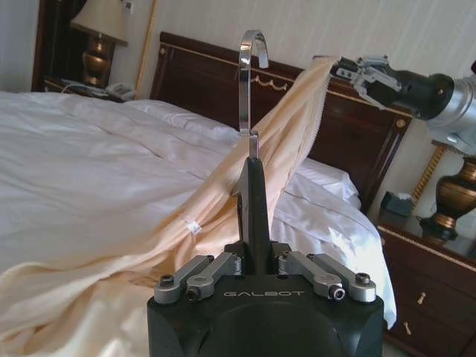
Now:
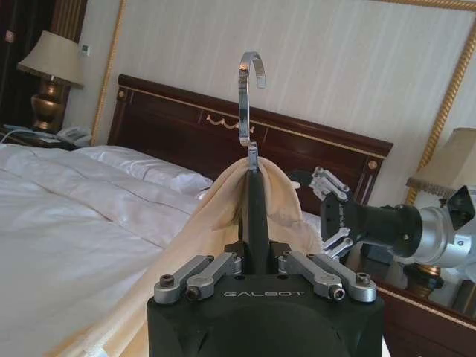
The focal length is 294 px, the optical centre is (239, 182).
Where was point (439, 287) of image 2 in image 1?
[453, 239]
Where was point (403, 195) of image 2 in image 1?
[428, 153]
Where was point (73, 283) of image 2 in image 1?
[141, 193]
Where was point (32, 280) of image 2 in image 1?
[113, 187]
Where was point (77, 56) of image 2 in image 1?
[122, 14]
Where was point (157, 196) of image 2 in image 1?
[198, 141]
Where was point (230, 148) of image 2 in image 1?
[263, 104]
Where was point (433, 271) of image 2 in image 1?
[449, 225]
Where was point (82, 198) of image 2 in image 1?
[137, 139]
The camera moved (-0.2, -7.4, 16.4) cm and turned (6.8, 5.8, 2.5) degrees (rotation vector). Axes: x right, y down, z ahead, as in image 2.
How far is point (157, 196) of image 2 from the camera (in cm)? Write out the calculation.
In image 1: (198, 141)
Lens distortion: small
With the camera's turn undone = (198, 141) rotated by (-6.8, -5.8, -2.5) degrees = (167, 178)
Disparity in y = 178 - 196 = -18 px
Pixels from centre = 178 - 182 = -4 px
Depth = (focal length * move down - pixels from centre * move ahead) / disparity = (294 * (-7.4) - (-4) * 16.4) / (-18) = (-2175.6 - (-65.6)) / (-18) = -2110 / (-18) = 117.2 cm
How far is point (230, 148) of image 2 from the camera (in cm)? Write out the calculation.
In image 1: (263, 104)
Lens distortion: small
With the camera's turn undone = (263, 104) rotated by (-6.8, -5.8, -2.5) degrees = (230, 140)
Disparity in y = 140 - 148 = -8 px, too small to triangulate
Depth by eye ~ 194.9 cm
